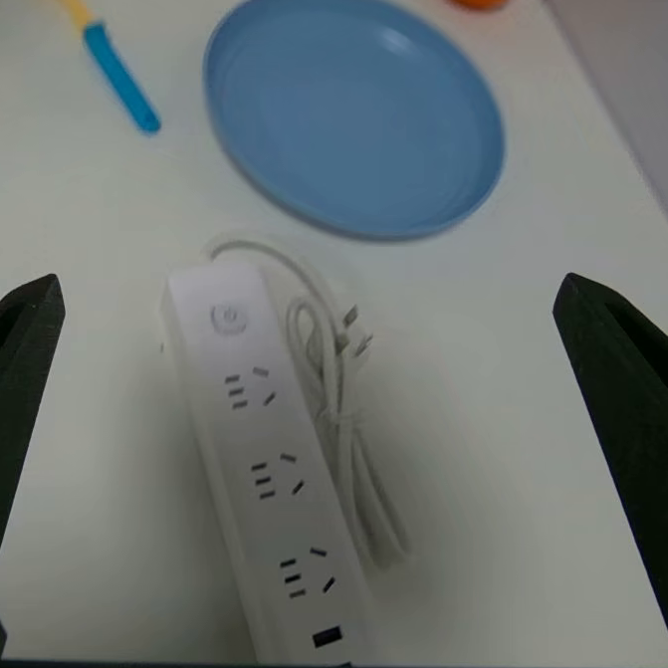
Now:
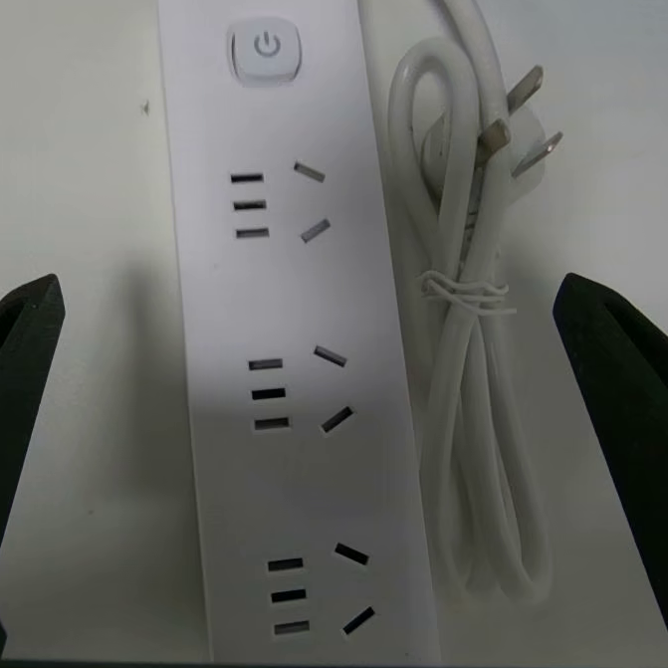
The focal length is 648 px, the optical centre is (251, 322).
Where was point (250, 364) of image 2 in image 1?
[252, 468]
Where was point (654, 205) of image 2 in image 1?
[429, 359]
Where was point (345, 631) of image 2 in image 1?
[323, 591]
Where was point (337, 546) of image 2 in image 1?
[311, 549]
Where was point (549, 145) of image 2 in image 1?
[368, 340]
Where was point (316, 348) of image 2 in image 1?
[281, 455]
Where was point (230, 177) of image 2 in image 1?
[225, 379]
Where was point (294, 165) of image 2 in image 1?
[253, 369]
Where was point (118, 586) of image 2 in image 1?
[196, 611]
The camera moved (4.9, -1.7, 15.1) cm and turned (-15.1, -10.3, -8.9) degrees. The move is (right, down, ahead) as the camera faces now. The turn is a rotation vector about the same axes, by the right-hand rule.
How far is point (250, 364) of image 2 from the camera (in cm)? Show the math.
In image 1: (252, 468)
Lens distortion: small
With the camera's turn undone = (252, 468) rotated by (15.1, 10.3, 8.9) degrees = (359, 303)
Parallax in x = 359 − 250 = 109 px
Pixels from centre = 359 − 251 = 108 px
Depth = (focal length × move right − pixels from centre × move ahead) / parallax = (648 × 4.9 − 108 × 15.1) / 109 = (3175.2 − 1630.8) / 109 = 1544.4 / 109 = 14.2 cm
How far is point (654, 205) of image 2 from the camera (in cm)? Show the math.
In image 1: (429, 359)
Lens distortion: small
With the camera's turn undone = (429, 359) rotated by (15.1, 10.3, 8.9) degrees = (571, 223)
Parallax in x = 571 − 654 = -83 px
Pixels from centre = 571 − 251 = 320 px
Depth = (focal length × move right − pixels from centre × move ahead) / parallax = (648 × 4.9 − 320 × 15.1) / (-83) = (3175.2 − 4832) / (-83) = -1656.8 / (-83) = 20.0 cm
